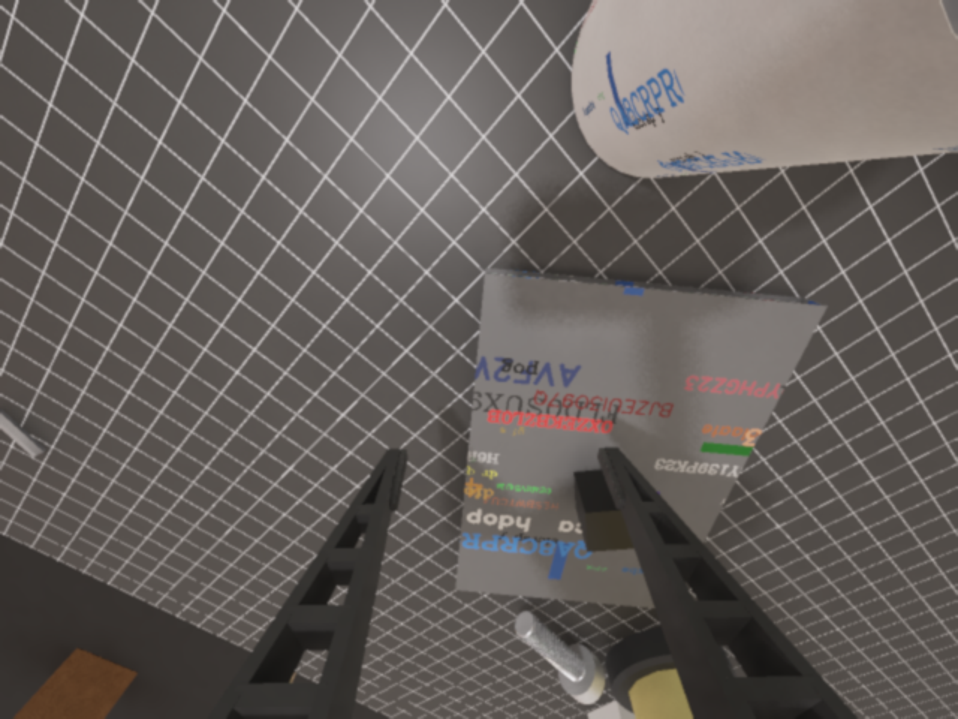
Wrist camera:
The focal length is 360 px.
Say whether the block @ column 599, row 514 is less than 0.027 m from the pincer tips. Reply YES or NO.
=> NO
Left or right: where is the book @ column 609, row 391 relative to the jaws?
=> right
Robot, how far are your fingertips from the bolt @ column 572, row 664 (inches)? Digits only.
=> 8.7
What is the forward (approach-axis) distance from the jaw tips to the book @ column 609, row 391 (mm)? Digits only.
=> 37
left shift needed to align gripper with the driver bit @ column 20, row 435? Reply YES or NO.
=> YES
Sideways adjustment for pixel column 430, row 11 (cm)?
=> left 2.4
